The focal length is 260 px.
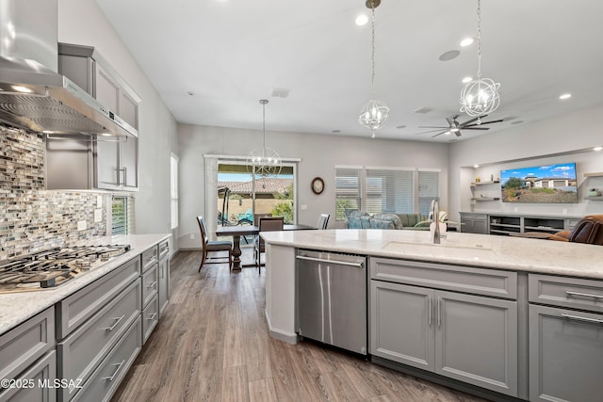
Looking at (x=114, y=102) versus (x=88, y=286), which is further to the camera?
(x=114, y=102)

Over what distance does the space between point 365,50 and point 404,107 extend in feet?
7.94

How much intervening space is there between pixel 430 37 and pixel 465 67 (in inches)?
43.2

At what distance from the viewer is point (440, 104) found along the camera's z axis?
5.05 metres

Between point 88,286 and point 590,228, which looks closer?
point 88,286

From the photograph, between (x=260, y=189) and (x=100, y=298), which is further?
(x=260, y=189)

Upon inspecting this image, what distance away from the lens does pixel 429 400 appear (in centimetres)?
166

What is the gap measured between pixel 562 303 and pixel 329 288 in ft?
4.60

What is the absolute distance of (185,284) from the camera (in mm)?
3867

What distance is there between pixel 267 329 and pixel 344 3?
3.21 meters

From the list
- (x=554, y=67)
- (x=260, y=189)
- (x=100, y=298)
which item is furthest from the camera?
(x=260, y=189)

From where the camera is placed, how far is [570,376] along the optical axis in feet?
4.64

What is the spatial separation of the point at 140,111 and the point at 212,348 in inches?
125

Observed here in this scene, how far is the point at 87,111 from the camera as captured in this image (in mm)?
1443

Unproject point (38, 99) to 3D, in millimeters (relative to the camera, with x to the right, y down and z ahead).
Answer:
(-1268, -490, 1247)

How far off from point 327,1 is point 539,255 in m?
2.65

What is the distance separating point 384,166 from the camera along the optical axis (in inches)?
311

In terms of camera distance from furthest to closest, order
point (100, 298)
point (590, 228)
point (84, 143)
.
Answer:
point (590, 228) → point (84, 143) → point (100, 298)

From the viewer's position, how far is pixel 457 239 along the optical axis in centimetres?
232

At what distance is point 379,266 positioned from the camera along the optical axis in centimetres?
192

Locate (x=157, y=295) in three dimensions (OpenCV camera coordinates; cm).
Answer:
(-139, 91, 250)

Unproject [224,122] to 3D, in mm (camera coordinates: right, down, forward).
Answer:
(-1843, -1877, 6215)

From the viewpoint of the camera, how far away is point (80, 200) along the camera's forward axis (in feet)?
7.55
